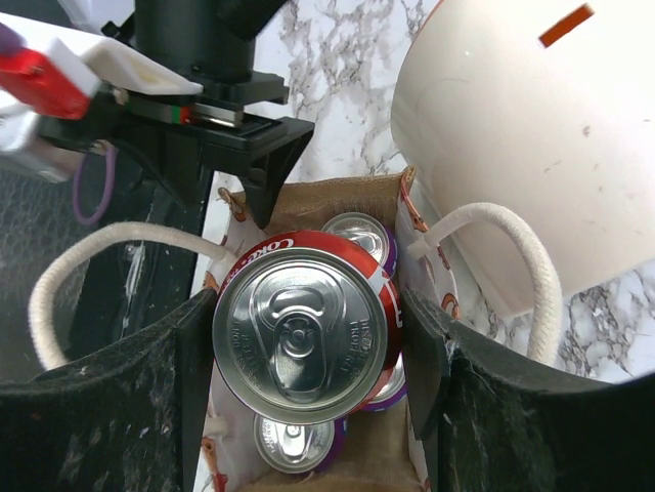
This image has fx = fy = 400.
Operator: what depth is the back handle @ <546, 282> at
Answer in millimeters.
Robot: 150
Operator: Could you estimate how far the red Coke can @ <302, 339> is from the camera in millimeters?
Robot: 121
Operator: Is the camera closer to the spot at pixel <635, 37> than to the spot at pixel <68, 129>?
Robot: no
Operator: how far away is the spot at pixel <422, 422> from the camera in this shot
Answer in millimeters.
Robot: 111
